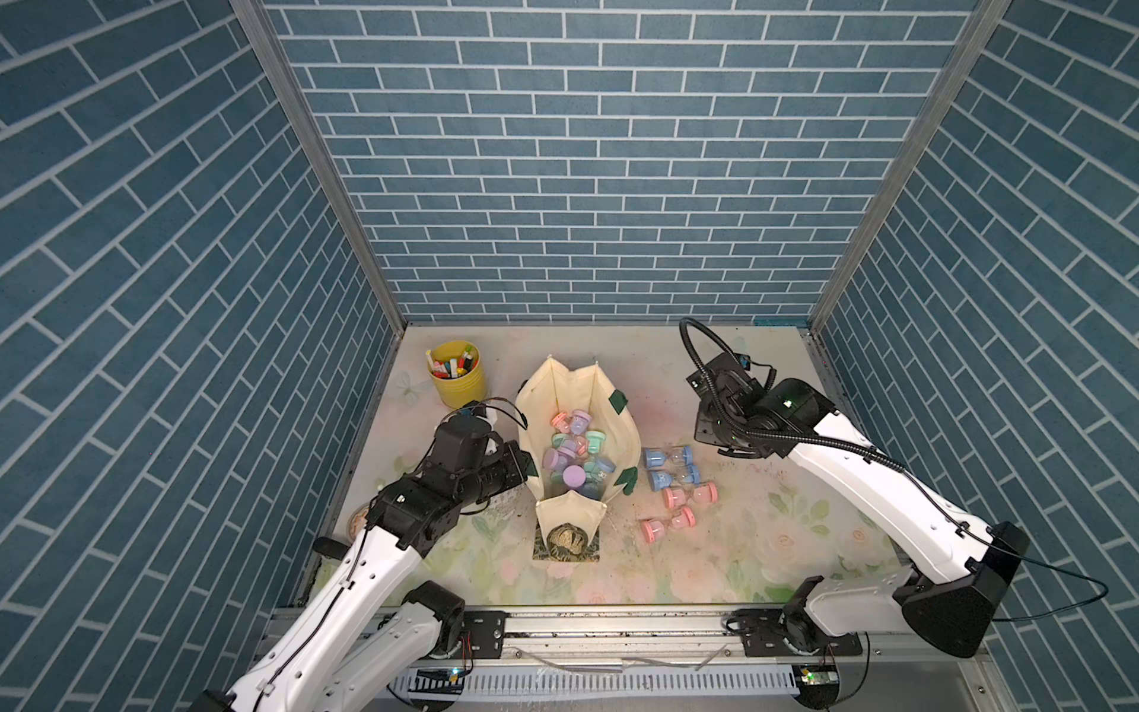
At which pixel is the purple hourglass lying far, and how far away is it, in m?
(582, 419), 0.946 m
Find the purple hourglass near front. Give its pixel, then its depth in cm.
(552, 458), 87.4 cm
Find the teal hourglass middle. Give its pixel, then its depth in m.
(595, 437), 0.918 m
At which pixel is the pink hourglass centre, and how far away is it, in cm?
(559, 420), 96.1 cm
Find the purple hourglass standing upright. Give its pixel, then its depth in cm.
(573, 476), 83.7 cm
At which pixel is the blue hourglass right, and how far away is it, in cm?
(658, 479), 89.9 cm
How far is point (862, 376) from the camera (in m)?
1.073
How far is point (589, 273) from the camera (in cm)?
114.4
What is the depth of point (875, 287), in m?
1.028
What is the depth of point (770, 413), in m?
0.486
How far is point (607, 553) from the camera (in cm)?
84.3
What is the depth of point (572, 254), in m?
1.098
